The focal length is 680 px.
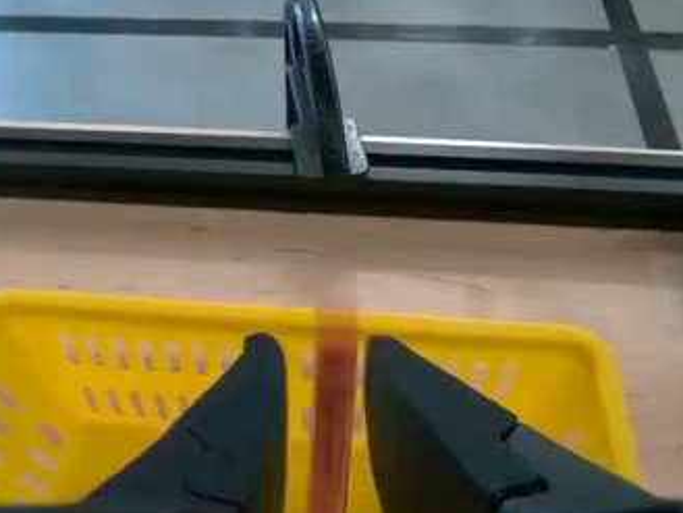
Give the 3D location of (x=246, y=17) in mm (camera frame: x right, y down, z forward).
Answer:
(-262, -648, 1800)

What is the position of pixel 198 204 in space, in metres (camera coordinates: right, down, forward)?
(-0.055, -0.020, 0.253)

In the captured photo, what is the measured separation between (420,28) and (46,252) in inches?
66.27

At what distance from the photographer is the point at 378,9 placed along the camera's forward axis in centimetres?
182.3

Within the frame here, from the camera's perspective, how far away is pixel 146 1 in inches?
72.24

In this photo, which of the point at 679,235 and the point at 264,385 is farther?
the point at 679,235

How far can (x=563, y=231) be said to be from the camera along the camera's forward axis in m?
0.255

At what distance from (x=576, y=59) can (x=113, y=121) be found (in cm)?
114.1

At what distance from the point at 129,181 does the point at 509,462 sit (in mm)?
212

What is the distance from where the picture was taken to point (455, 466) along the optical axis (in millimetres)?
70

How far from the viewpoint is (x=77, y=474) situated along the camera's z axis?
187 mm

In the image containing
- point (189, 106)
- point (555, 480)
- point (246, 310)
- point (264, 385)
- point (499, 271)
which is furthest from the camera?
point (189, 106)

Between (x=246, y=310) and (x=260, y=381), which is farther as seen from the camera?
(x=246, y=310)

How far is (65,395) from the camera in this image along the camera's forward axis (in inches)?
7.23

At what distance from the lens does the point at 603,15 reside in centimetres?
183.1

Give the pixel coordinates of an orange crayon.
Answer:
[331, 457]

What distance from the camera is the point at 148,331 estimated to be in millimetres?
167

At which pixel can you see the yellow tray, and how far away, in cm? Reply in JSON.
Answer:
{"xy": [32, 420], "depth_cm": 17.3}
